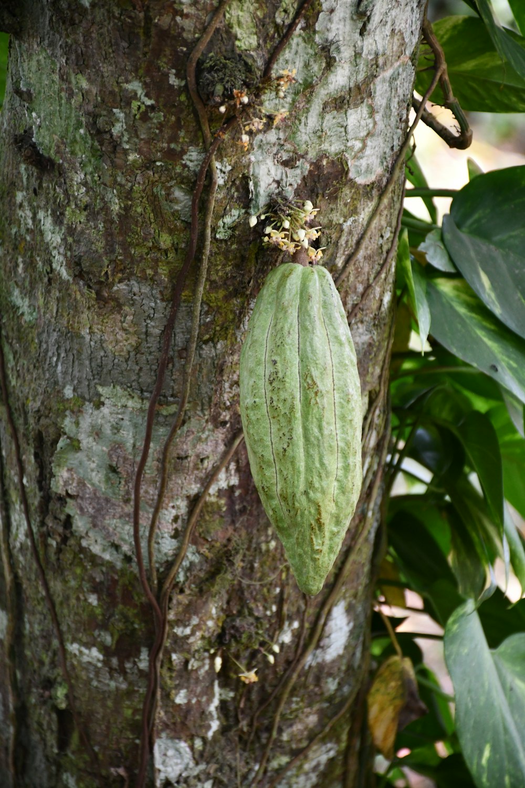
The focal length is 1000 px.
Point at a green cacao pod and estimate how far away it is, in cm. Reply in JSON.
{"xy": [303, 417], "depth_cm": 52.7}
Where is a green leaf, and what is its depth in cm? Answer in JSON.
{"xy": [485, 461], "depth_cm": 74.3}
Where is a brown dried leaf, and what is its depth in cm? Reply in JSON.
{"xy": [392, 703], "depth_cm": 75.5}
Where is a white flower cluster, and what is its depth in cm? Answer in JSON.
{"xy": [292, 228], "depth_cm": 56.3}
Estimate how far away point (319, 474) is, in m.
0.53
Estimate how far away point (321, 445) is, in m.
0.53
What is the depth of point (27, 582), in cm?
67.8
